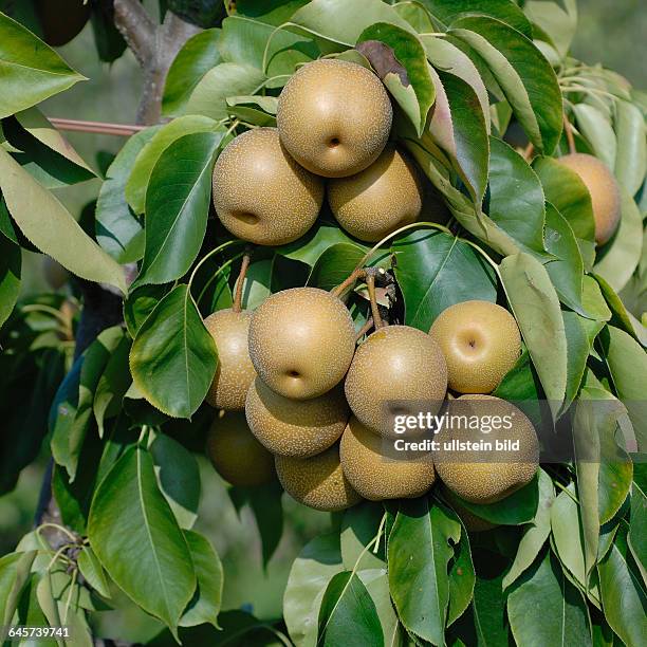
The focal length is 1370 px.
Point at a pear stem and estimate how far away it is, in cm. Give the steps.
Pixel: (241, 281)
Edge pixels: (235, 311), (247, 248)
Size in pixels = √((247 − 235)² + (311 − 248)²) = 64 px
True size ≈ 4.1 cm
Depth = focal length × true size / size in pixels = 1370 × 4.1 / 64 = 87.8 cm
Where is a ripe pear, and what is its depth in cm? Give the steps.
Pixel: (334, 117)
Edge pixels: (316, 60), (351, 174)
Size in pixels = √((351 − 316)² + (174 − 60)²) = 119 px
True size ≈ 7.2 cm
Depth = focal length × true size / size in pixels = 1370 × 7.2 / 119 = 82.9 cm
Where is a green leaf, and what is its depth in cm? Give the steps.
Pixel: (141, 538)
Edge pixels: (115, 464), (174, 629)
Size in pixels = √((174 − 115)² + (629 − 464)²) = 175 px
True size ≈ 12.1 cm
Depth = focal length × true size / size in pixels = 1370 × 12.1 / 175 = 94.7 cm
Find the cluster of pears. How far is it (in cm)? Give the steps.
Pixel: (351, 400)
Edge pixels: (211, 393), (529, 422)
Size in pixels = √((529 − 211)² + (422 − 393)²) = 319 px
True size ≈ 19.1 cm
Depth = focal length × true size / size in pixels = 1370 × 19.1 / 319 = 82.0 cm
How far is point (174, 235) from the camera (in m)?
0.89
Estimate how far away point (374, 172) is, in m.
0.86
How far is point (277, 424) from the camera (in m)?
0.83
